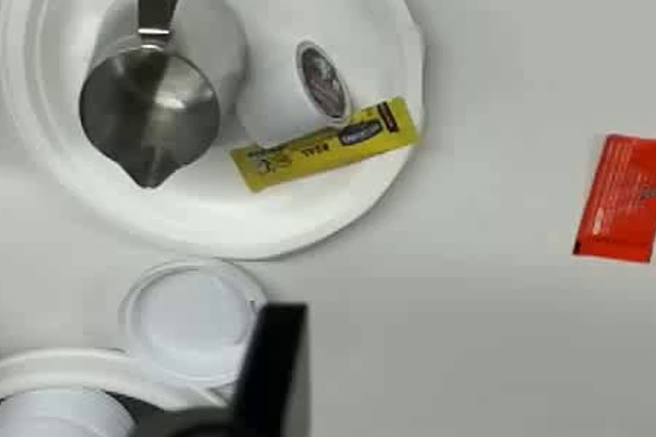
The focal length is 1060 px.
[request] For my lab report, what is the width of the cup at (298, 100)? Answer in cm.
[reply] Looks like 5.8cm.
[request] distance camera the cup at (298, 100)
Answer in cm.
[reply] Close to 54.6cm.
